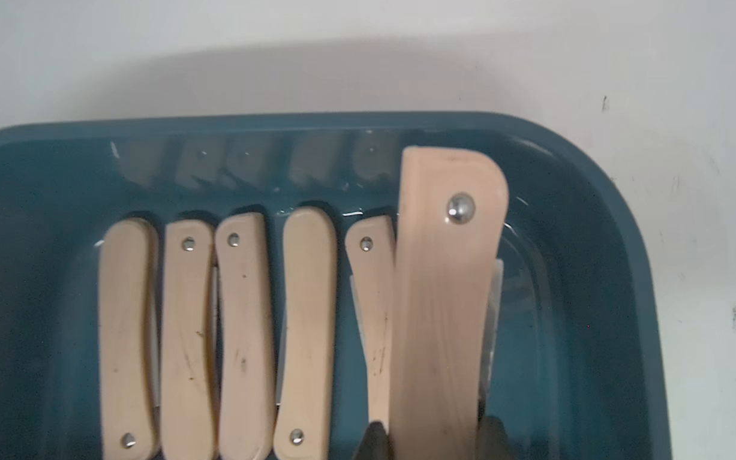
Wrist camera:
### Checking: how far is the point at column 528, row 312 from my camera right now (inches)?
6.6in

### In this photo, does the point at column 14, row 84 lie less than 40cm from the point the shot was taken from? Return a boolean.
true

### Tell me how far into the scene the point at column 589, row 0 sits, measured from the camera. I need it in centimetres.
19.5cm

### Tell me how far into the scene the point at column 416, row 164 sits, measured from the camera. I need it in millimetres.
74mm

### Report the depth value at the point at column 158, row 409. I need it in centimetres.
18.1cm

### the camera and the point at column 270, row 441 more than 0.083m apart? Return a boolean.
true

